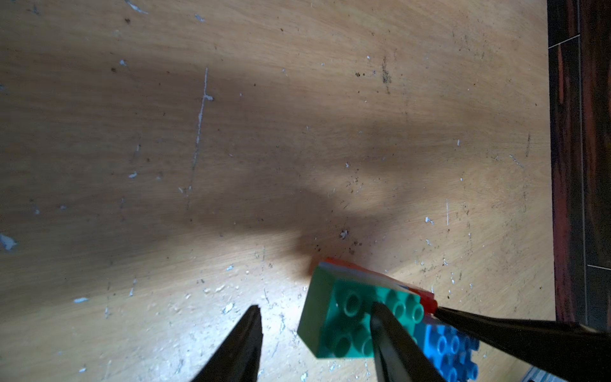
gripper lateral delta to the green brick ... right 1.0 cm
